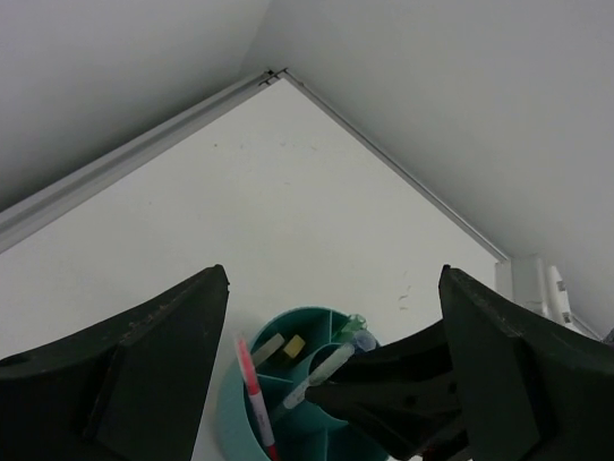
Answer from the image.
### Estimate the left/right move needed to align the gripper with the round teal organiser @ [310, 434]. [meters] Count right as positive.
-0.027

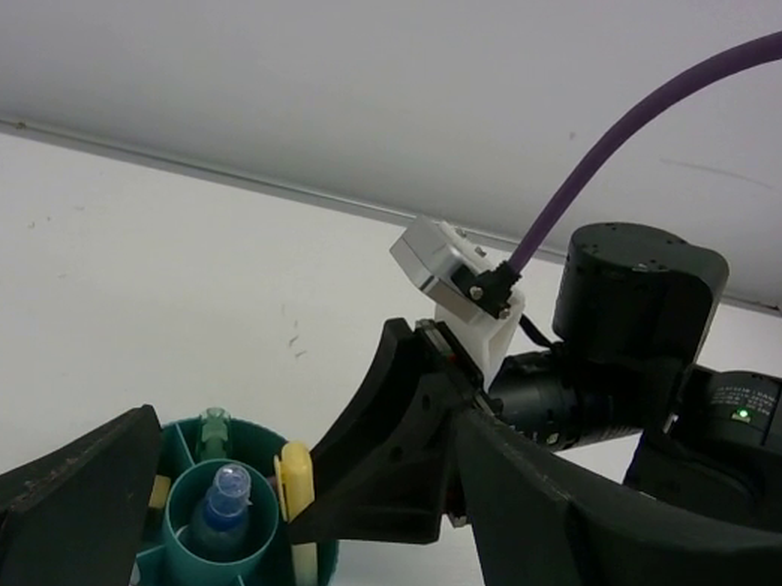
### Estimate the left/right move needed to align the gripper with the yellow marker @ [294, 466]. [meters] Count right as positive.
-0.012

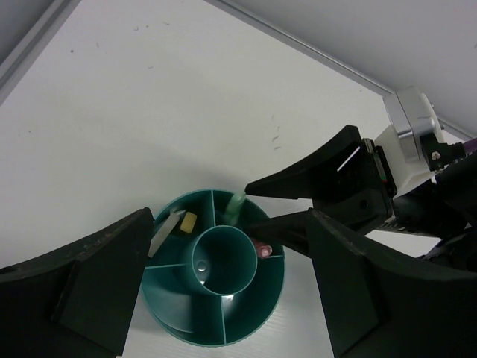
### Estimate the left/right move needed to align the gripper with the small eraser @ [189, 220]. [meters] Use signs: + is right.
-0.050

